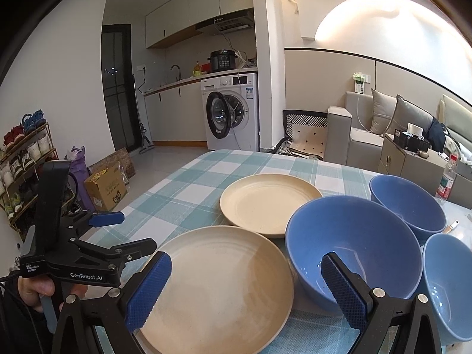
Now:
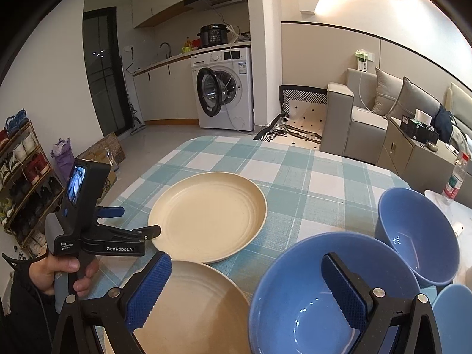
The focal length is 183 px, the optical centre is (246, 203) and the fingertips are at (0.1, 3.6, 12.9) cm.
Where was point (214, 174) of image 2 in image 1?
[234, 177]
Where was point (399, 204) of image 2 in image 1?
[389, 187]
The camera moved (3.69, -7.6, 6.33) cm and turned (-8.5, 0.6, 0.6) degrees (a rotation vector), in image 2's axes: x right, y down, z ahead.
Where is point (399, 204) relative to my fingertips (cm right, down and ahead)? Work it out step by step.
Same point in image 1: (389, 187)
Lens distortion: too large to triangulate
Estimated depth ≈ 21.4 cm
Right of the camera ≈ 24.4 cm
Down from the camera ≈ 0.2 cm
Offset = (right, down, depth) - fingertips = (24.4, 0.2, 21.4) - (0.1, 3.6, 12.9) = (24.3, -3.4, 8.5) cm
Between the fingers? no
